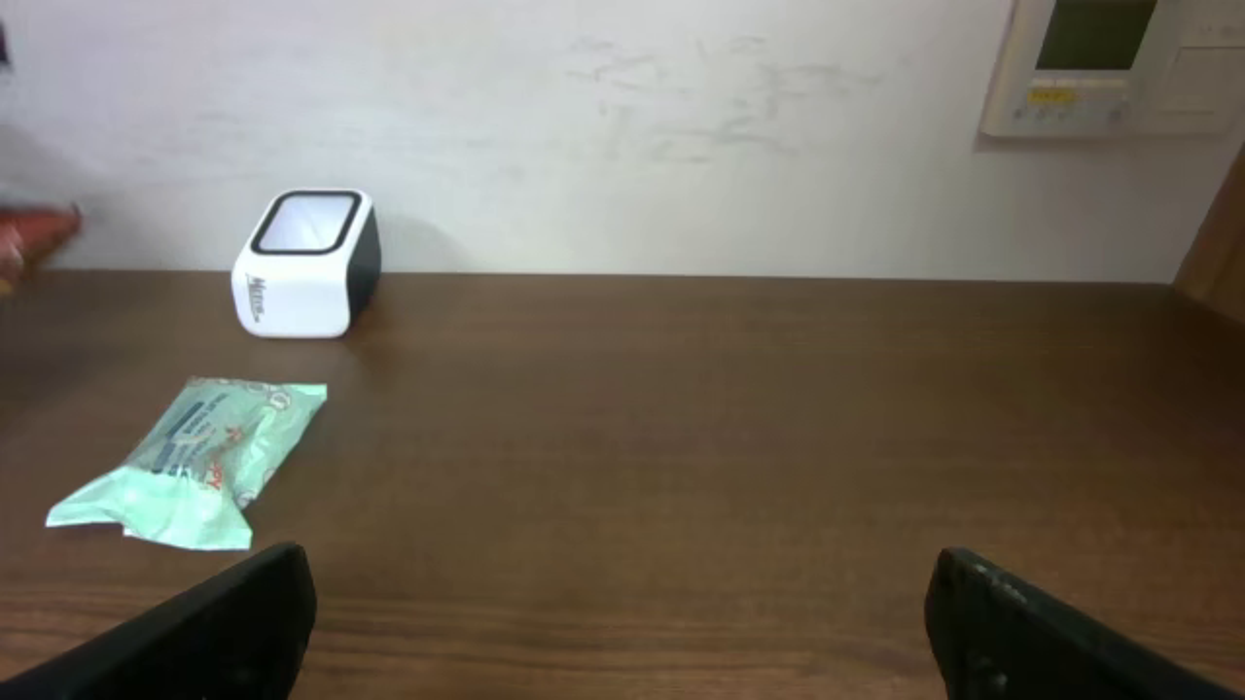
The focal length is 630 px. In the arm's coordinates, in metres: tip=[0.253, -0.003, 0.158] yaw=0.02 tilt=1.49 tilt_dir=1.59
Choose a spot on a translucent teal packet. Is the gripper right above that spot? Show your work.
Translucent teal packet: at (205, 459)
Going straight down, the gripper lands: below the picture
Error right in the picture: about -0.207 m
Error up in the picture: about 0.181 m
Picture right, in the arm's axes = (cos(yaw), sin(yaw)) = (cos(0.02), sin(0.02)) = (1.000, 0.020)
Picture up, in the arm's axes = (-sin(yaw), cos(yaw)) = (-0.020, 1.000)
Move = error right * picture right + error up * picture up = -0.207 * (1.000, 0.020) + 0.181 * (-0.020, 1.000) = (-0.211, 0.177) m
Target = tip + move = (0.253, -0.003) + (-0.211, 0.177) = (0.042, 0.174) m
Distance to move = sqrt((-0.211)^2 + 0.177^2) = 0.275 m
Lined up (within 0.02 m)? 0.275 >= 0.02, so no
